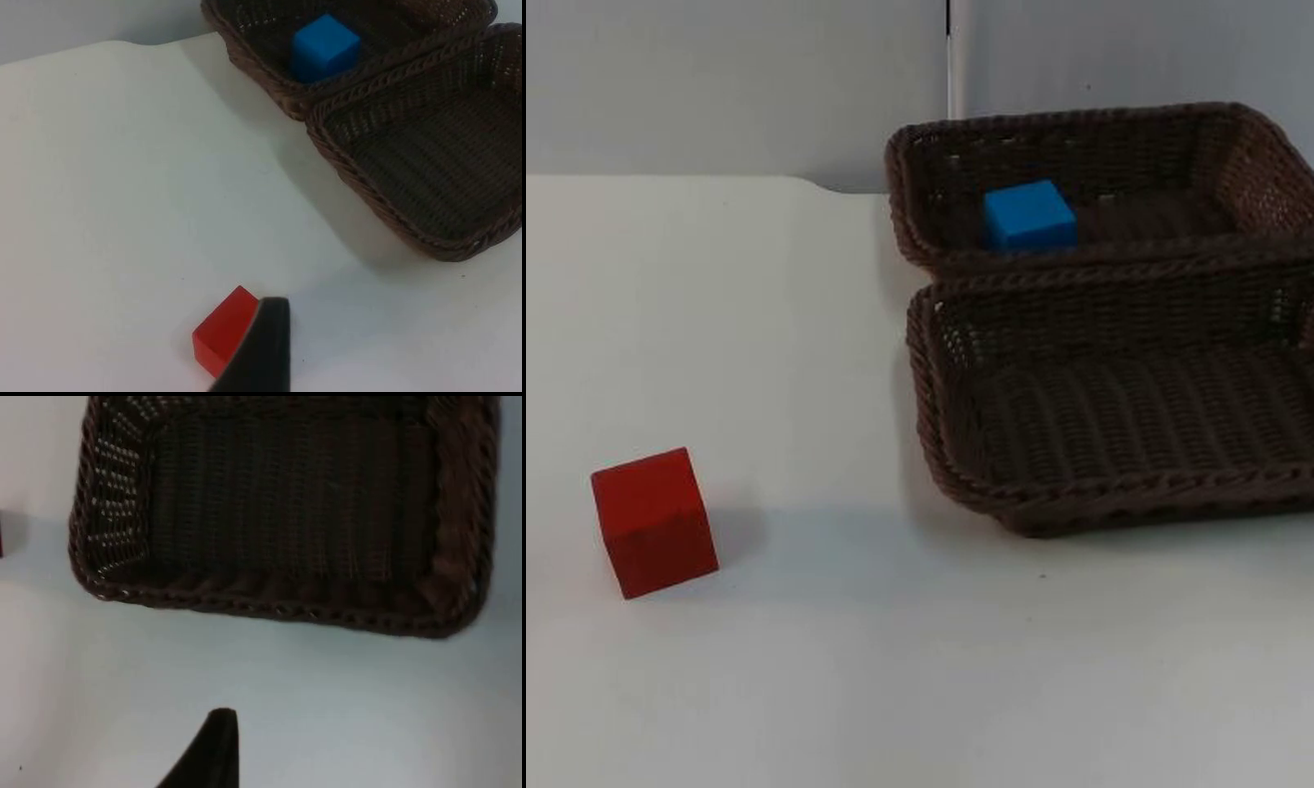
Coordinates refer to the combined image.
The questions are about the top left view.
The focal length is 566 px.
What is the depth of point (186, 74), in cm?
63.8
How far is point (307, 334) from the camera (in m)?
0.45
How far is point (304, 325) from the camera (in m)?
0.45
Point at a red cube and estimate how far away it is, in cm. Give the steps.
Pixel: (219, 334)
Opposite edges: (200, 363), (248, 291)
Span in the image = √((248 - 200)² + (363 - 291)²) = 87 px
Physical span ≈ 6.4 cm
Distance from the camera = focal length × physical span / span in the image = 566 × 6.4 / 87 = 41.6 cm
